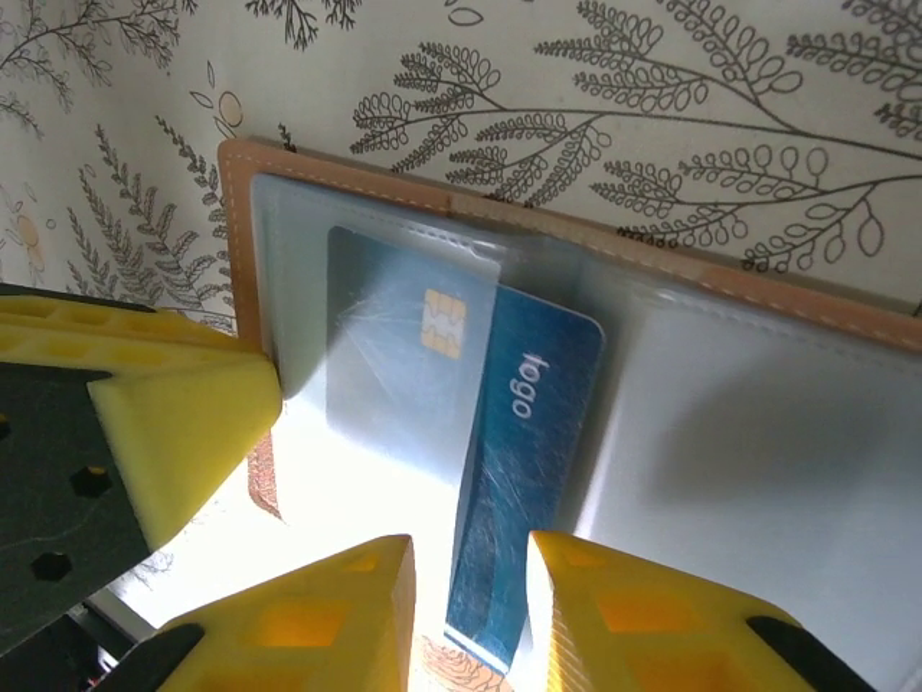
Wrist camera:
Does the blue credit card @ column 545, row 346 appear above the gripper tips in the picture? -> Yes.
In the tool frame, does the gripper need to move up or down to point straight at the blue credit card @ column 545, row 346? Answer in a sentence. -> It's up in the gripper's frame.
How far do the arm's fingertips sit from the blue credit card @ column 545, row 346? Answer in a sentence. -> Distance is 1.5 inches.
